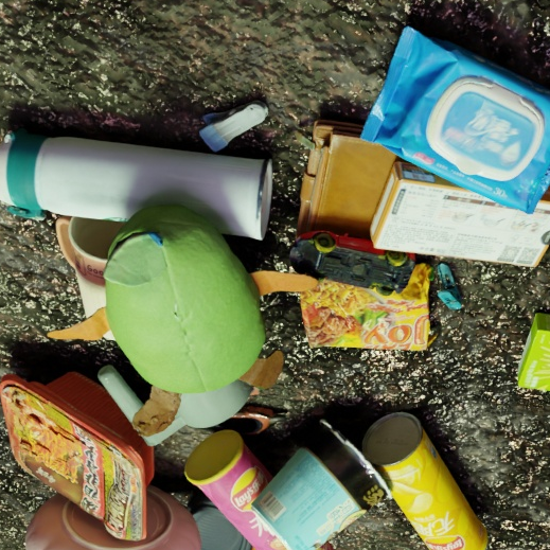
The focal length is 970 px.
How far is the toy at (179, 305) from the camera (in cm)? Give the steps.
Endpoints: (242, 264), (133, 426)
Real span ≈ 16.5 cm
Apparent span = √((242 − 133)² + (426 − 264)²) = 195 px
Depth = focal length × real span ÷ apparent span = 970 × 16.5 ÷ 195 = 82.1 cm
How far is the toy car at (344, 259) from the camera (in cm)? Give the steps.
Endpoints: (291, 247), (411, 275)
Real span ≈ 10.5 cm
Apparent span = √((411 − 291)² + (275 − 247)²) = 123 px
Depth = focal length × real span ÷ apparent span = 970 × 10.5 ÷ 123 = 82.8 cm
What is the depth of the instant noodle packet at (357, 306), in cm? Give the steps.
Endpoints: (299, 306), (429, 306)
Real span ≈ 12.0 cm
Apparent span = 429 − 299 = 130 px
Depth = focal length × real span ÷ apparent span = 970 × 12.0 ÷ 130 = 89.5 cm
